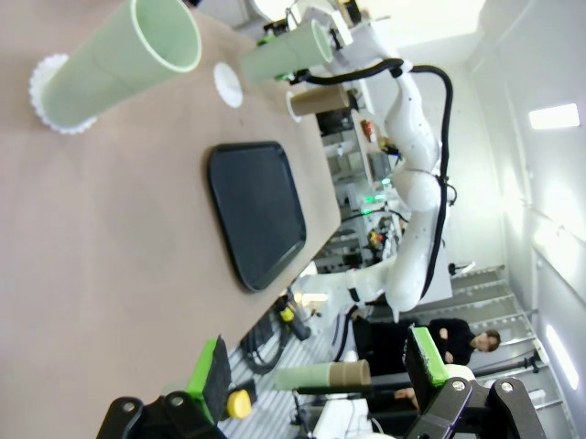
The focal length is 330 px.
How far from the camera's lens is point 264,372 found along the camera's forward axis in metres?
0.800

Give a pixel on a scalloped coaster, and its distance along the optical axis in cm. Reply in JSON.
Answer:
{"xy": [43, 91], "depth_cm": 25.5}

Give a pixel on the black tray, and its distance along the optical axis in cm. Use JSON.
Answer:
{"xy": [256, 212], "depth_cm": 63.5}

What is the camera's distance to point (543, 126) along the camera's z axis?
2724 millimetres

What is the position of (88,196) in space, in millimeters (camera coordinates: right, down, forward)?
(-215, -30, 306)

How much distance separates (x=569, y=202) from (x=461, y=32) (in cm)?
228.4

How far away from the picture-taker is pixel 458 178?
4.407 m

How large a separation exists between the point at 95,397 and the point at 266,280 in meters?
0.386

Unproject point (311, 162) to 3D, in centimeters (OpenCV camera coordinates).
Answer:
(6.0, -19.2, 101.8)

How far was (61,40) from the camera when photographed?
0.274 m

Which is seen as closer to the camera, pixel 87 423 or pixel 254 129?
pixel 87 423

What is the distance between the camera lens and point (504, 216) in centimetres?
421.5

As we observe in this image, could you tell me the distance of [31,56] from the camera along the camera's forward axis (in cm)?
23.8

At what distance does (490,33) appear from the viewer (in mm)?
3183

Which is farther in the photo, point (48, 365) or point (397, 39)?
point (397, 39)

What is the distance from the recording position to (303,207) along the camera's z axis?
2.884 ft

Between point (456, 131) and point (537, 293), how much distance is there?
2.508 metres

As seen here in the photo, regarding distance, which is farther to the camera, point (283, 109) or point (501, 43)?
point (501, 43)

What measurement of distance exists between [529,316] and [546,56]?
3.175 metres
